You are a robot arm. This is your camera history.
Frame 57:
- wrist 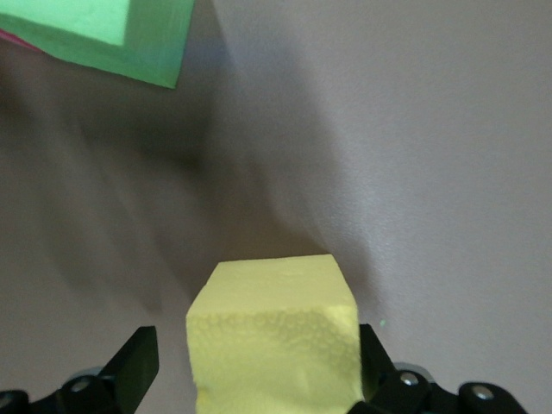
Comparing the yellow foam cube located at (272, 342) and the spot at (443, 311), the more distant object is the spot at (443, 311).
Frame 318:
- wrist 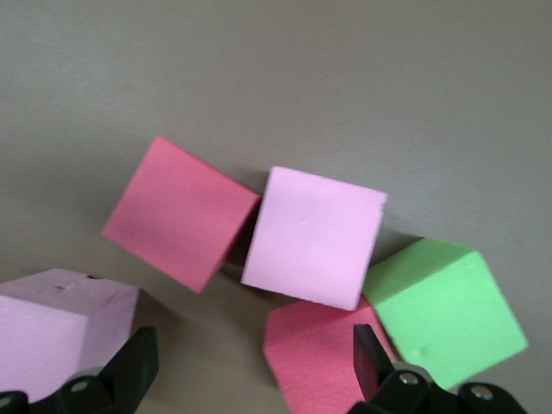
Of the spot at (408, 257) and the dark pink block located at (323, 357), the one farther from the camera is the spot at (408, 257).
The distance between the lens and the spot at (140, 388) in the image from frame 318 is 5.1 in.
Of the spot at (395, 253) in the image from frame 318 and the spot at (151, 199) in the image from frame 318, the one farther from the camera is the spot at (395, 253) in the image from frame 318.
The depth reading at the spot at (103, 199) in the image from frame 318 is 9.0 in.
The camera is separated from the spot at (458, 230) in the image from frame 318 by 8.9 in.
